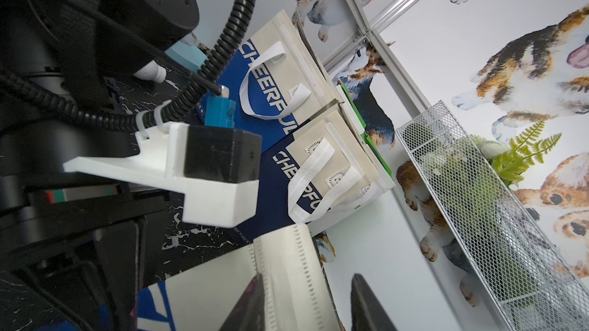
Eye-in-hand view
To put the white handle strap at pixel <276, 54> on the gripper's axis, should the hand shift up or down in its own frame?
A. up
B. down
A. up
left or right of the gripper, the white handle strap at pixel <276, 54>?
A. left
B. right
A. left
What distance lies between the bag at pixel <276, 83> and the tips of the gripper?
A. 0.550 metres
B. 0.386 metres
B. 0.386 metres
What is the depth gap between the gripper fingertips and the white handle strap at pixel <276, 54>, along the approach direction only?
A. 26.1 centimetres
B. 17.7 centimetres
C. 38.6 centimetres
C. 38.6 centimetres
